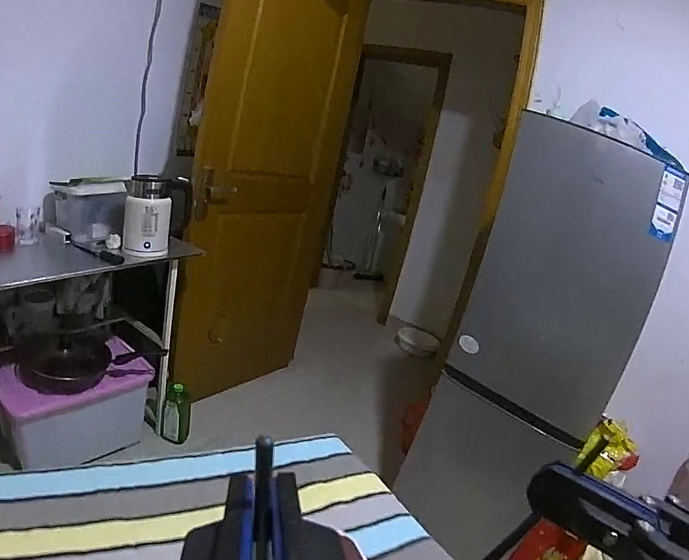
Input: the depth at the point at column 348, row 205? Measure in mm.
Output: 4011 millimeters
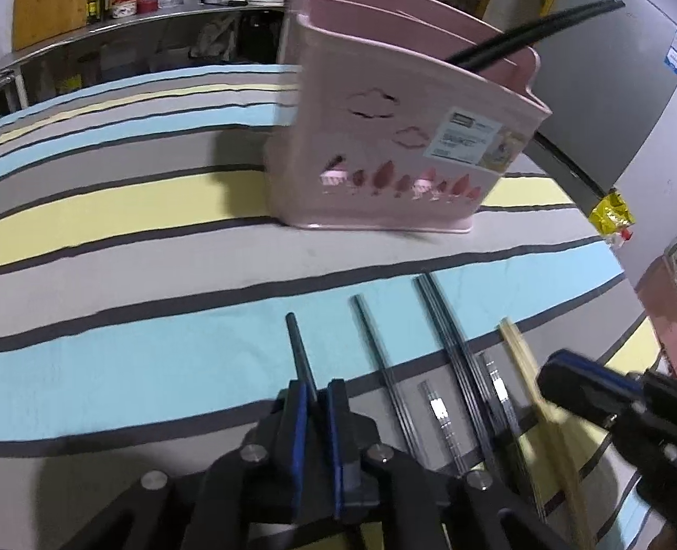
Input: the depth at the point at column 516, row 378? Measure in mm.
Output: 151 millimeters
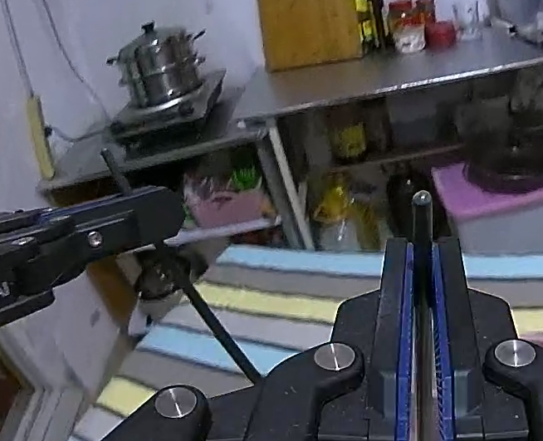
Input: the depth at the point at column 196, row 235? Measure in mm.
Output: 1485 millimeters
